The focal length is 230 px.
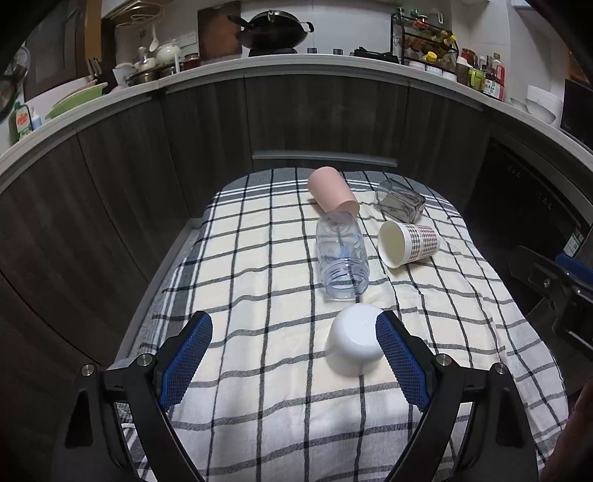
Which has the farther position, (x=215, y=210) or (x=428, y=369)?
(x=215, y=210)

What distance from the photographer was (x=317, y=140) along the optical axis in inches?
31.11

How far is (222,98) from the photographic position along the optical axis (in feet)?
2.241

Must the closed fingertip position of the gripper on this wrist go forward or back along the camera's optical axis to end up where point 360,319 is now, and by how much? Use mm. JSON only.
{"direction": "forward", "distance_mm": 76}

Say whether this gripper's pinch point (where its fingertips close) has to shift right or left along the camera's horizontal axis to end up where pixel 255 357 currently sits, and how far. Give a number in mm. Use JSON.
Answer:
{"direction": "left", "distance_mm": 45}

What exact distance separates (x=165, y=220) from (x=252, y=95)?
0.643 meters

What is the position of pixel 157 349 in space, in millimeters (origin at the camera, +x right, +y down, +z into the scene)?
(-165, 118, 219)

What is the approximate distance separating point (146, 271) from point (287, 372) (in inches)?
31.87

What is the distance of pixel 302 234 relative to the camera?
40.0 cm

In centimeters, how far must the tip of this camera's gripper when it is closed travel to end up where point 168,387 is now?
8.4

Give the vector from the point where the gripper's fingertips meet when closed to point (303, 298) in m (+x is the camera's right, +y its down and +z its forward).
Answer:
(0.013, 0.030, 0.173)

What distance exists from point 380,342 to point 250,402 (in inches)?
6.77

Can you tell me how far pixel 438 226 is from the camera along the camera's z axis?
1.352ft

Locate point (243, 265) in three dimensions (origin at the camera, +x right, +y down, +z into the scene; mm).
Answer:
(-78, 23, 347)

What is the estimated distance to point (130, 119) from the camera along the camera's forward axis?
550mm

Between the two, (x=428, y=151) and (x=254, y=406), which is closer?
(x=254, y=406)

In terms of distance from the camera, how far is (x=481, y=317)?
0.252m

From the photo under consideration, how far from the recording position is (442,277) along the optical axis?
1.044ft

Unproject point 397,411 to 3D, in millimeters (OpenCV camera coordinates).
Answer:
(114, 177, 185)

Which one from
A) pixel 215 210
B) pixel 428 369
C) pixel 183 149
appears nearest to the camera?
pixel 428 369

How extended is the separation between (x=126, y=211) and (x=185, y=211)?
1.445ft

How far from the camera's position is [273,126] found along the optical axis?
76.4 centimetres

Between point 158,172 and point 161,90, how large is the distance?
36.1cm

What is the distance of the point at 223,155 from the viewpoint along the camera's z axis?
33.90 inches

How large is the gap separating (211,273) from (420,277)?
1.083 feet

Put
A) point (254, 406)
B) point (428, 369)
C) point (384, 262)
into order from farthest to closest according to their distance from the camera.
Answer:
point (384, 262), point (254, 406), point (428, 369)

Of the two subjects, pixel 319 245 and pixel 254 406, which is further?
pixel 319 245
